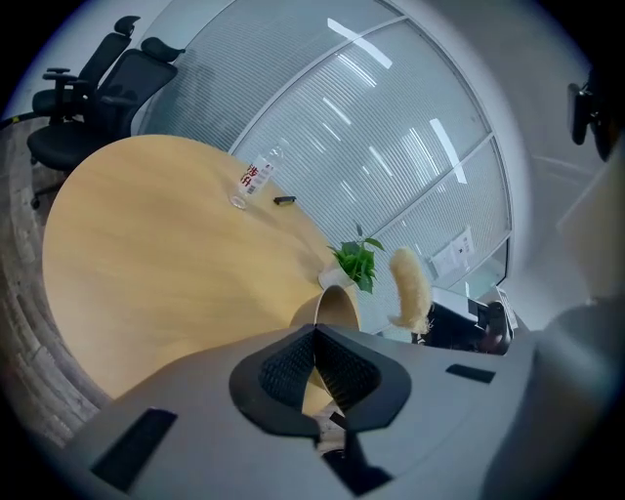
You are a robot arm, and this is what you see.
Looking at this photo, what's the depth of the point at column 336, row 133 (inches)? 29.9 in.
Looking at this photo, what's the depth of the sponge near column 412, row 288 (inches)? 5.1 in.
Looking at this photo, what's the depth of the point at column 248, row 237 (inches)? 14.1 in.
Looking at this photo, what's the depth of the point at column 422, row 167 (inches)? 31.5 in.
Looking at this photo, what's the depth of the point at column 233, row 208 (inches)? 15.1 in.
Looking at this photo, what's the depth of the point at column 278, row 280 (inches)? 13.5 in.
